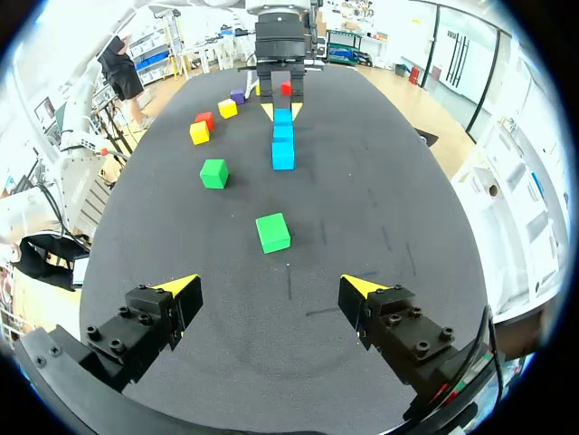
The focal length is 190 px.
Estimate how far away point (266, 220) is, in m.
0.20
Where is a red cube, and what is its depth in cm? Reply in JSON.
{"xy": [205, 117], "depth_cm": 32.6}
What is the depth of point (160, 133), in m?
0.36
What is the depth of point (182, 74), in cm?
290.5
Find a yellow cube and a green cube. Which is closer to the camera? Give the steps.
Yellow cube: pixel (228, 108), depth: about 35.3 cm
Green cube: pixel (272, 228), depth: about 19.7 cm
Comparison: 19.7 < 35.3
Answer: green cube
